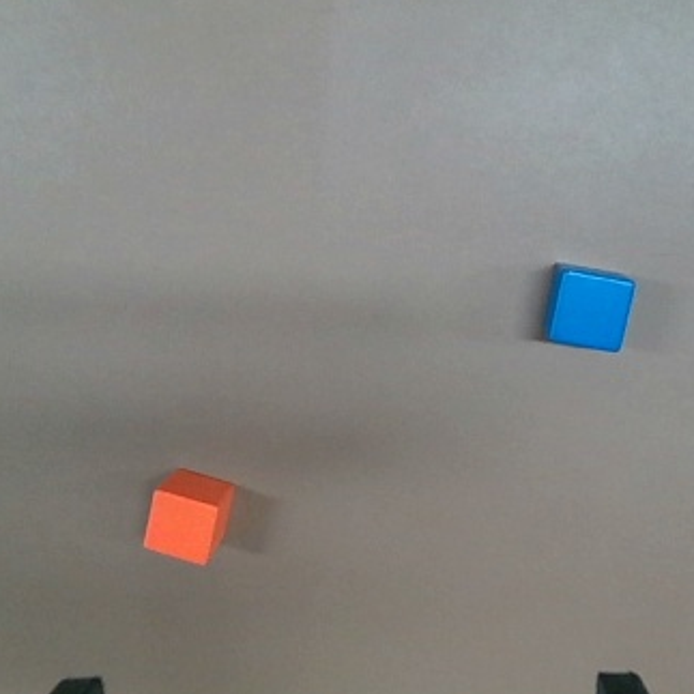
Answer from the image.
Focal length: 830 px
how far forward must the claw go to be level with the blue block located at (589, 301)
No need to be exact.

40 centimeters

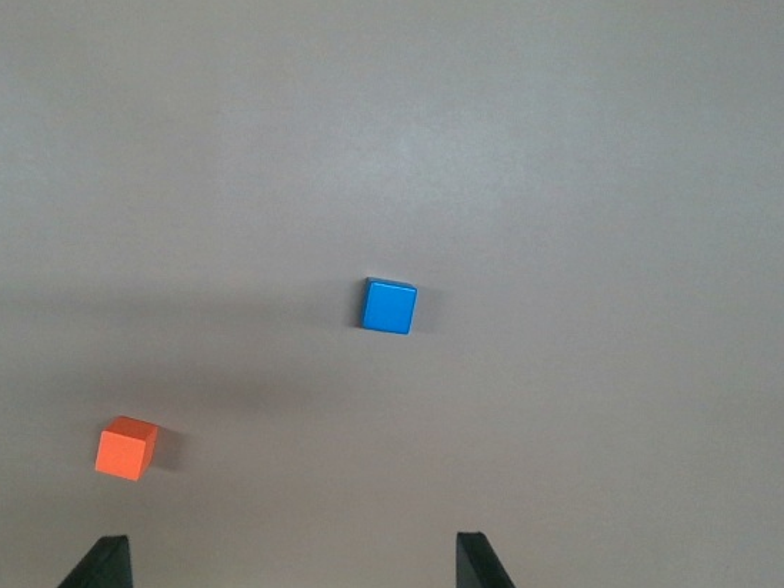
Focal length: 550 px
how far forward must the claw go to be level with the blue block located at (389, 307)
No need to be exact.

42 centimeters

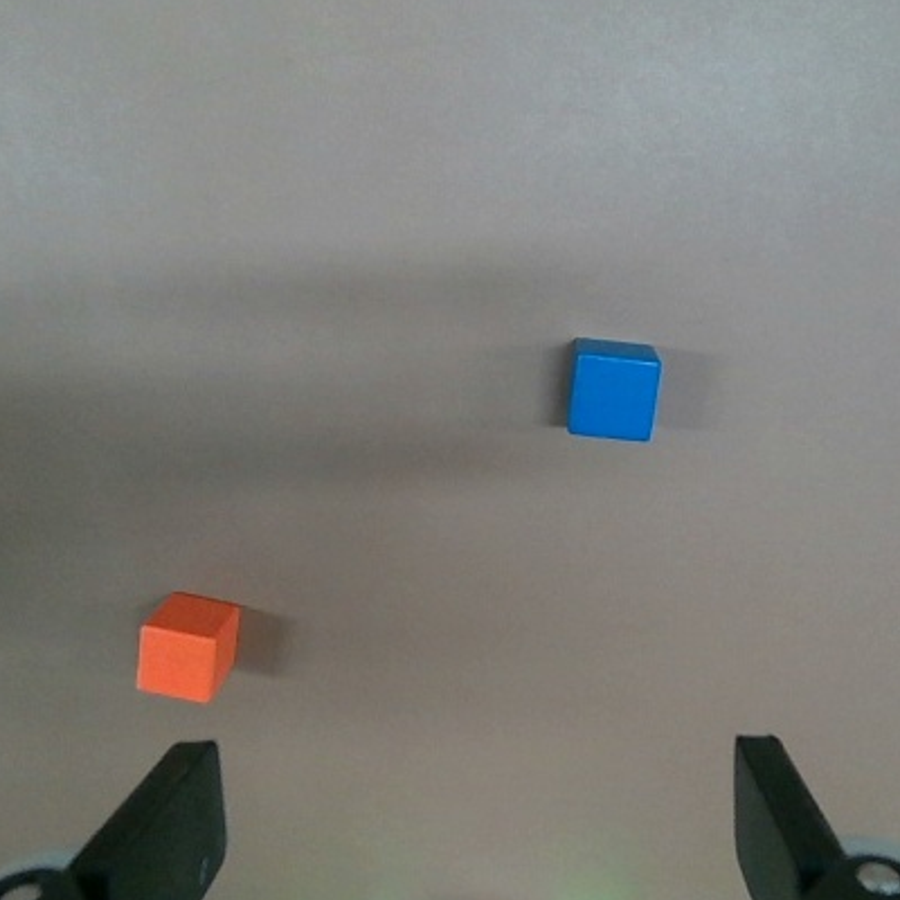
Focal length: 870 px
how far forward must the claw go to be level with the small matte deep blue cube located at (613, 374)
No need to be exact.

35 centimeters

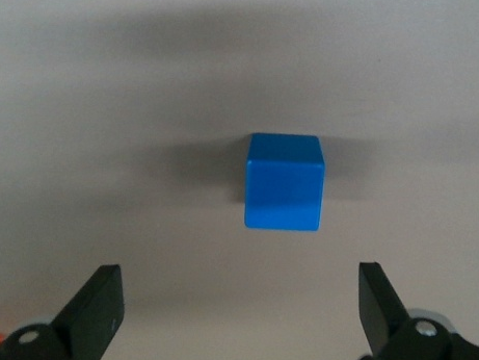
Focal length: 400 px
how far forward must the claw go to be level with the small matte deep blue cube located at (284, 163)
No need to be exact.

9 centimeters

